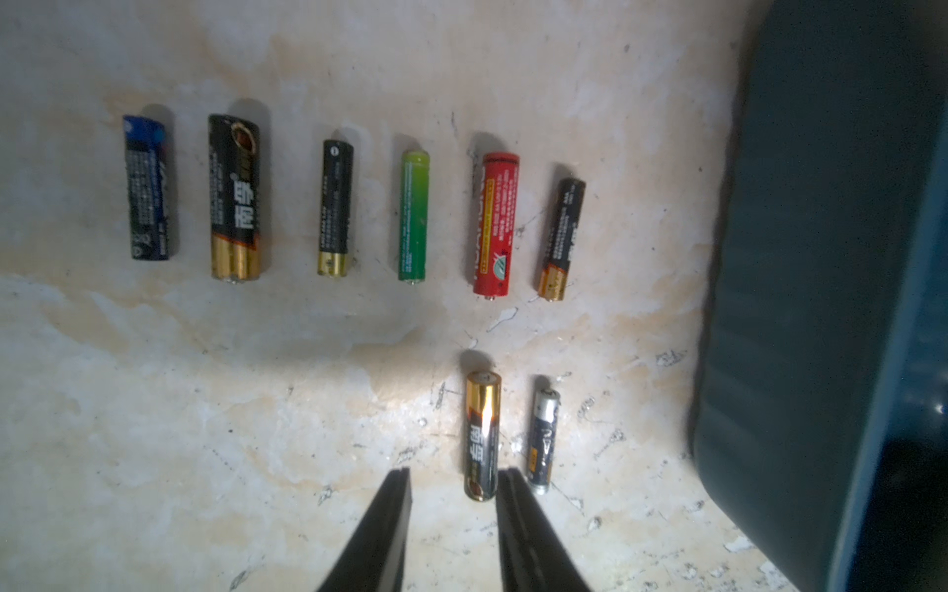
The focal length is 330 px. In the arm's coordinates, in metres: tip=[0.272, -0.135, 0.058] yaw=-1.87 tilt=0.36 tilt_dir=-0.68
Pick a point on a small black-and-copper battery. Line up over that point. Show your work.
Small black-and-copper battery: pixel (482, 381)
Going straight down, the gripper lands at: (447, 408)
Gap right in the picture ≈ 0.013 m
Gap up in the picture ≈ 0.015 m
Picture right, in the arm's axes = (cos(yaw), sin(yaw)) = (cos(-1.87), sin(-1.87)) = (-0.295, -0.956)
Picture up, in the arm's axes = (-sin(yaw), cos(yaw)) = (0.956, -0.295)
Move = gap right × picture right + gap up × picture up = 0.013 × (-0.295, -0.956) + 0.015 × (0.956, -0.295) = (0.011, -0.017) m
Target = tip + move = (0.272, -0.135) + (0.011, -0.017) = (0.283, -0.152) m
Distance to move = √(0.011² + (-0.017)²) = 0.02025 m
Lined up already (within 0.02 m)? 0.02025 ≥ 0.02, so no
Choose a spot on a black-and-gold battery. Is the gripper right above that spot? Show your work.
Black-and-gold battery: pixel (571, 188)
Going straight down, the gripper lands at: (447, 408)
Gap right in the picture ≈ 0.046 m
Gap up in the picture ≈ 0.083 m
Picture right, in the arm's axes = (cos(yaw), sin(yaw)) = (cos(-1.87), sin(-1.87)) = (-0.295, -0.956)
Picture up, in the arm's axes = (-sin(yaw), cos(yaw)) = (0.956, -0.295)
Move = gap right × picture right + gap up × picture up = 0.046 × (-0.295, -0.956) + 0.083 × (0.956, -0.295) = (0.066, -0.068) m
Target = tip + move = (0.272, -0.135) + (0.066, -0.068) = (0.338, -0.203) m
Distance to move = √(0.066² + (-0.068)²) = 0.095 m
Lined up (within 0.02 m)? 0.095 ≥ 0.02, so no
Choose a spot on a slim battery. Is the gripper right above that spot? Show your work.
Slim battery: pixel (143, 130)
Going straight down, the gripper lands at: (447, 408)
Gap right in the picture ≈ -0.095 m
Gap up in the picture ≈ 0.097 m
Picture right, in the arm's axes = (cos(yaw), sin(yaw)) = (cos(-1.87), sin(-1.87)) = (-0.295, -0.956)
Picture up, in the arm's axes = (-sin(yaw), cos(yaw)) = (0.956, -0.295)
Move = gap right × picture right + gap up × picture up = -0.095 × (-0.295, -0.956) + 0.097 × (0.956, -0.295) = (0.121, 0.062) m
Target = tip + move = (0.272, -0.135) + (0.121, 0.062) = (0.393, -0.073) m
Distance to move = √(0.121² + 0.062²) = 0.136 m
Lined up (within 0.02 m)? 0.136 ≥ 0.02, so no
